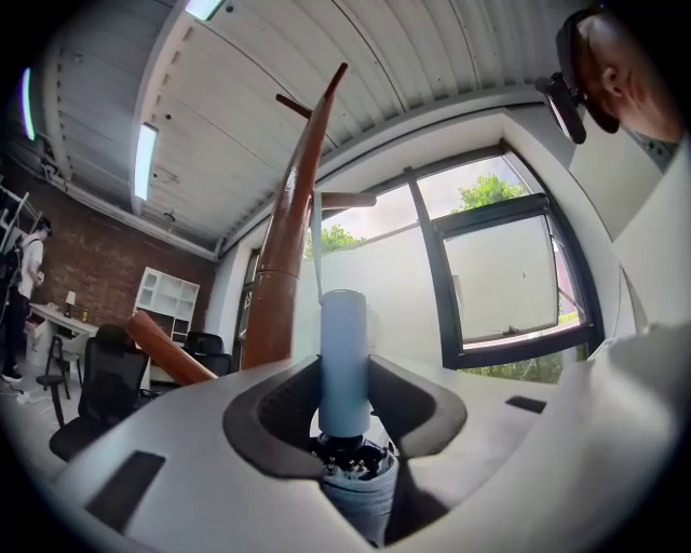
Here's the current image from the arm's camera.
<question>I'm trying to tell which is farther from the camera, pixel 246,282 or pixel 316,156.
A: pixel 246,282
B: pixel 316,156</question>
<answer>A</answer>
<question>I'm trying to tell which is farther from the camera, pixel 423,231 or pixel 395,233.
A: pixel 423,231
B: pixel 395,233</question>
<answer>B</answer>
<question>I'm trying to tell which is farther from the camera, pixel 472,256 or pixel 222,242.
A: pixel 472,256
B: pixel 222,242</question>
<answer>B</answer>
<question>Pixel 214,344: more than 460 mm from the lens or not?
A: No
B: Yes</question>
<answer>B</answer>
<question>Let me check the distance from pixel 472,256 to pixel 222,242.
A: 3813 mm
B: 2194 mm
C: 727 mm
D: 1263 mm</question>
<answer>A</answer>
